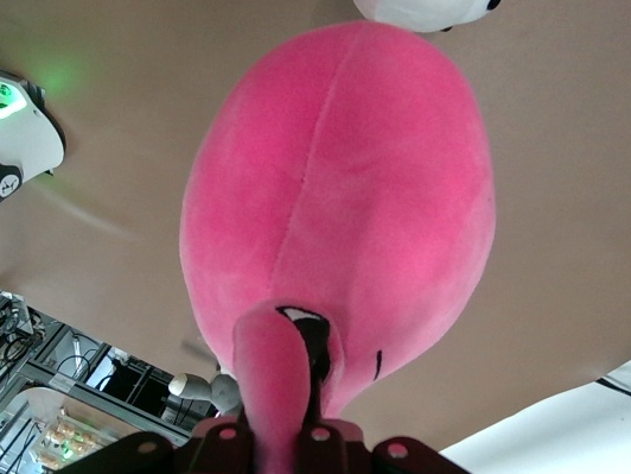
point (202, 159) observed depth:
0.194 m.
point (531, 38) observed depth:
0.443 m.
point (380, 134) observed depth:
0.175 m.
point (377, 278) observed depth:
0.165 m.
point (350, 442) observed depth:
0.121 m.
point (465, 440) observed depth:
1.021 m.
